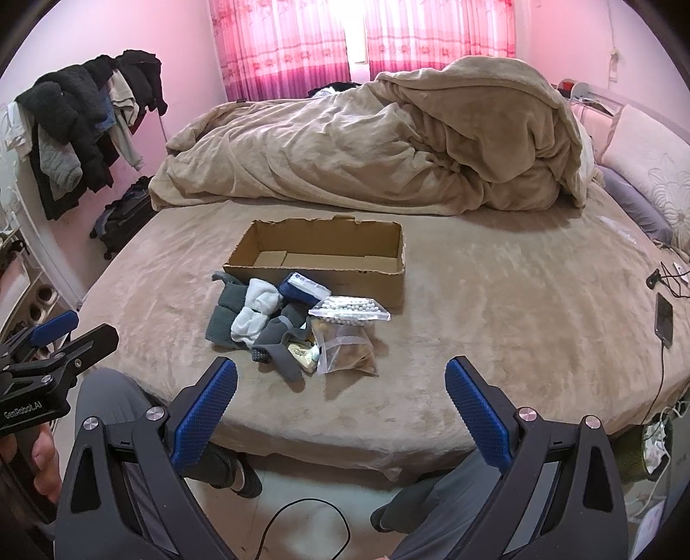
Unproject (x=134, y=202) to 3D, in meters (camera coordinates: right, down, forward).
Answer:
(-1.280, -0.495, 1.226)

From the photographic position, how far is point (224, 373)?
9.9cm

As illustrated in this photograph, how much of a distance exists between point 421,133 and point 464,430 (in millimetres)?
556

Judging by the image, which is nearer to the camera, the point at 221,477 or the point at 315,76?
the point at 221,477

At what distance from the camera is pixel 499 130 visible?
362 mm

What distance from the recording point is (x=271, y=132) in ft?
1.917

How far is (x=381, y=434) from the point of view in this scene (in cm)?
27.2

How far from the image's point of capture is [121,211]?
1.176 meters

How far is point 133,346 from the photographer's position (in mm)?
355

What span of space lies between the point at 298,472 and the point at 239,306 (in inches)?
22.66

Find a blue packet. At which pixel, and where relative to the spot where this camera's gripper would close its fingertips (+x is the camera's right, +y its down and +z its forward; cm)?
[300, 287], offset (-4.9, -3.1, 18.2)

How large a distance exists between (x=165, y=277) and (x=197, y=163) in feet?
1.234

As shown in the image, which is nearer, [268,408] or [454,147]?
[268,408]

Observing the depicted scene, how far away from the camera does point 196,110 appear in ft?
6.289

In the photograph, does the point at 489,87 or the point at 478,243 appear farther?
the point at 478,243

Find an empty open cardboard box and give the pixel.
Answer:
[319,263]

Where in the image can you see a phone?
(664, 319)

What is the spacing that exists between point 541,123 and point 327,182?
46.9cm

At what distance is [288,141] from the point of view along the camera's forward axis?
561 mm

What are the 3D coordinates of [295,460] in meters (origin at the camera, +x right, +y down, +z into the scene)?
(-0.133, 0.518, 0.637)
